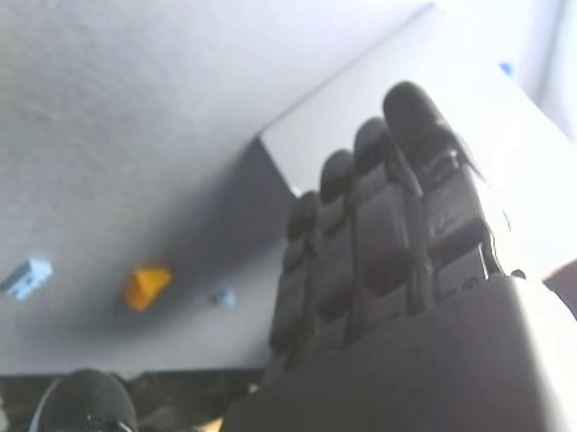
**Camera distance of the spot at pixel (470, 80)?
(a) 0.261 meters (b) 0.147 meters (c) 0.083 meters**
(a) 0.261 meters

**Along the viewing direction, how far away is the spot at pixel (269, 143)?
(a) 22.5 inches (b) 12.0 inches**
(b) 12.0 inches

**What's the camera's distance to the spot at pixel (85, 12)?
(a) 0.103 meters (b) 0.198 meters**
(b) 0.198 meters

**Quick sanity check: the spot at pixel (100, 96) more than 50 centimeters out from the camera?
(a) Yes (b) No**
(b) No

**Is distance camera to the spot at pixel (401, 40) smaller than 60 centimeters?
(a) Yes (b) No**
(a) Yes

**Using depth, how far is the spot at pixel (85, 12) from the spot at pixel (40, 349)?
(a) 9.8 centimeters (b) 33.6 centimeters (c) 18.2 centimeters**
(b) 33.6 centimeters

